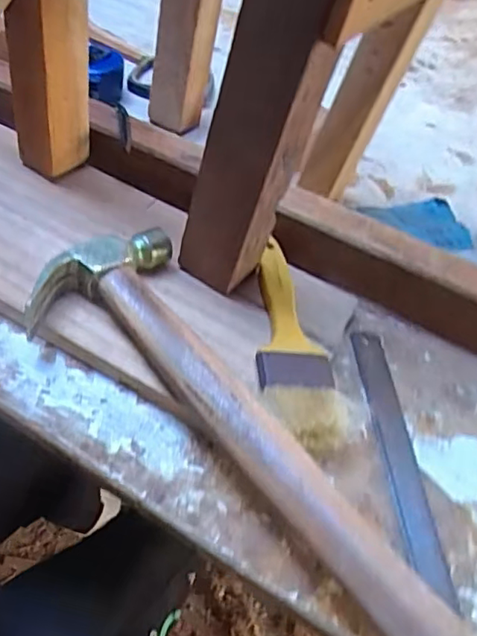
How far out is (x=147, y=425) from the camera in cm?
35.2

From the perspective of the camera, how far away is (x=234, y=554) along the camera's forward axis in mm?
311

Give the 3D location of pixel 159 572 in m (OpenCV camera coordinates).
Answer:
(-0.075, 0.234, 0.516)

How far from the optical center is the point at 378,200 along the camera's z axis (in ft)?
1.84

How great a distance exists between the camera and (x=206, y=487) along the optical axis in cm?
33.4

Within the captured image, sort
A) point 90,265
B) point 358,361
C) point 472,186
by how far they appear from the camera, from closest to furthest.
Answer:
point 90,265 → point 358,361 → point 472,186

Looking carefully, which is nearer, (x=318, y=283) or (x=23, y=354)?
(x=23, y=354)

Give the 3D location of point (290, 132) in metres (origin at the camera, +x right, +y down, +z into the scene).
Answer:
(0.023, -0.097, 0.323)

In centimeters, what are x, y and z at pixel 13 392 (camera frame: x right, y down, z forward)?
(-14.4, 4.8, 34.6)

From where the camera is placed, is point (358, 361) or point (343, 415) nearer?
point (343, 415)

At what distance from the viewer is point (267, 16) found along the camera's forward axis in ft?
1.04

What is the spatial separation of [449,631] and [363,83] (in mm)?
362

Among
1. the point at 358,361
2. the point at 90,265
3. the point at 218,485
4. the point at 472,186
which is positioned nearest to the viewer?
the point at 218,485

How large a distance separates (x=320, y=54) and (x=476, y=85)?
535 mm

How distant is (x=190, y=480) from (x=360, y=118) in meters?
0.31

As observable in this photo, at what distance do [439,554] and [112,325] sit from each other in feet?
0.76

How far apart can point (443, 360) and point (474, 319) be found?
3.4 cm

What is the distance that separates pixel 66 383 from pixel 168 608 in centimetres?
26.3

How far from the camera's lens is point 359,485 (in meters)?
0.35

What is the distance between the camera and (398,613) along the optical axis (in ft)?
0.91

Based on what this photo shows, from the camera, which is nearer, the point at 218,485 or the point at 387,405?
the point at 218,485

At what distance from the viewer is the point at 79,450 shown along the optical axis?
330mm

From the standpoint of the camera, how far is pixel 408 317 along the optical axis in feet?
1.50
